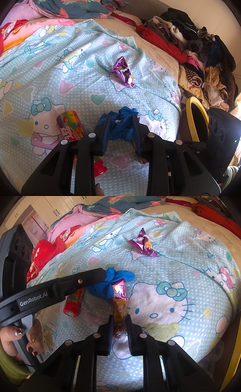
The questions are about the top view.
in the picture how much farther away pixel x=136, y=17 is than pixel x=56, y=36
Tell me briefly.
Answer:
Relative to pixel x=56, y=36, pixel x=136, y=17 is further back by 77 cm.
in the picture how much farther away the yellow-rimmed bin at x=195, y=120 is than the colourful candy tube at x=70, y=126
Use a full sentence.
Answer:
Relative to the colourful candy tube at x=70, y=126, the yellow-rimmed bin at x=195, y=120 is further back by 26 cm.
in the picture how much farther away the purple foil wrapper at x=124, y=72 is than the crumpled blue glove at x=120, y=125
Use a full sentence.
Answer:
Relative to the crumpled blue glove at x=120, y=125, the purple foil wrapper at x=124, y=72 is further back by 9 cm.
